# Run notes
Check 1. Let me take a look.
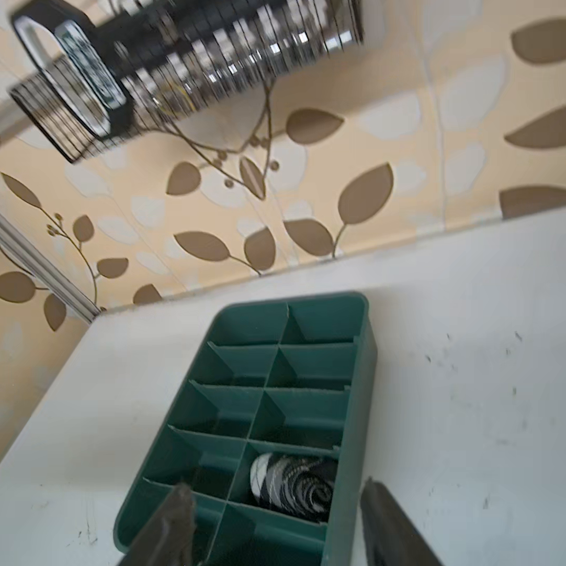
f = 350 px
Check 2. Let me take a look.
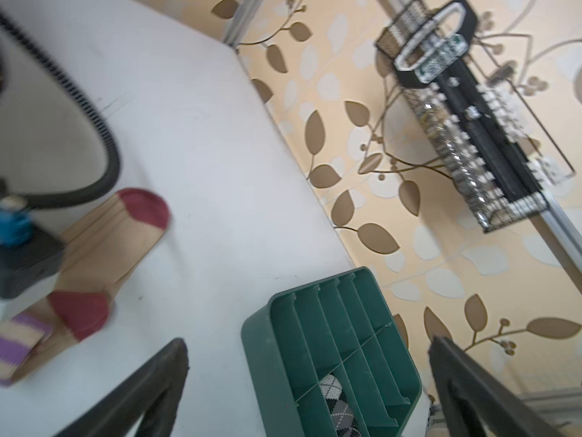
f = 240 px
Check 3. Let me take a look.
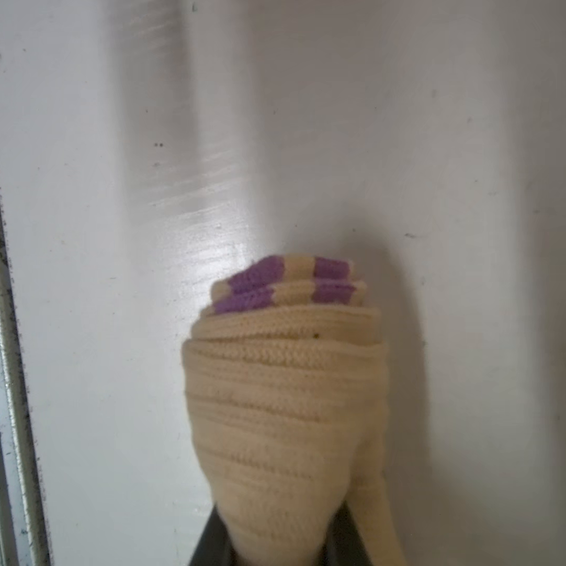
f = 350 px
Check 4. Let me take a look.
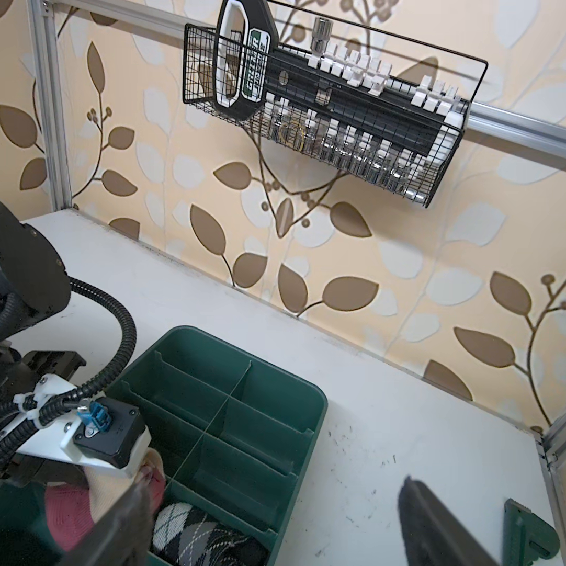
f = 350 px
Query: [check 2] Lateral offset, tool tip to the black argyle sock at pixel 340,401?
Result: Right 46mm.
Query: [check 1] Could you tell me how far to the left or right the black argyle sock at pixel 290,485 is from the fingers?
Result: Right 15mm.
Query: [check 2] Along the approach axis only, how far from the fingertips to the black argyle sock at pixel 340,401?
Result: About 133mm.
